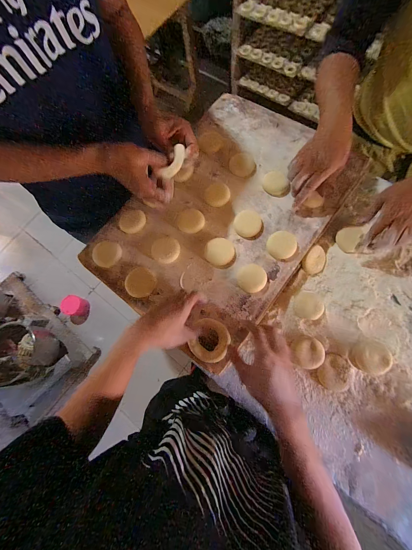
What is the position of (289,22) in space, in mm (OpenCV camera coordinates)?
(422, -1267, 1161)

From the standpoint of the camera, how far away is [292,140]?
0.568 metres

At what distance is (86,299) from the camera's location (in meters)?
1.477

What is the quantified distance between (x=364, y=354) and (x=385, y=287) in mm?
156

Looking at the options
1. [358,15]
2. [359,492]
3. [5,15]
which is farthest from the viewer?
[358,15]

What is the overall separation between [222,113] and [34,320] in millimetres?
1479

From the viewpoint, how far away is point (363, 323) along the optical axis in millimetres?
479

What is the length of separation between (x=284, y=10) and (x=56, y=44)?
1.357 m

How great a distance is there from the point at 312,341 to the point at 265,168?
412 millimetres

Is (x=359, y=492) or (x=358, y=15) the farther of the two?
(x=358, y=15)

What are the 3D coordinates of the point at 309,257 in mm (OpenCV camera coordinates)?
(226, -38, 507)

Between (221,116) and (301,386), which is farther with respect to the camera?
(221,116)

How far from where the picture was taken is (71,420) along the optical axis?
345 mm

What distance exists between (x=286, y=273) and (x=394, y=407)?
32.7 cm

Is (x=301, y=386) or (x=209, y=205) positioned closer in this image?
(x=301, y=386)

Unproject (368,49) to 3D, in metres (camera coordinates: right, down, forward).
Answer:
(0.343, -0.474, 0.486)

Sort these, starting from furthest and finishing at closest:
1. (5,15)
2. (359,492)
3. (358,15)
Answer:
(358,15), (359,492), (5,15)

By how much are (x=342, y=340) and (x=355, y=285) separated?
12.4cm

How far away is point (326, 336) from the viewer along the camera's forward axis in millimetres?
479

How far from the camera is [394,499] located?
406 mm

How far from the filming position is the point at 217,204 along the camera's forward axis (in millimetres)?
549

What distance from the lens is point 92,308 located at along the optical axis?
1501 millimetres

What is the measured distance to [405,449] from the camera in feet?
1.397
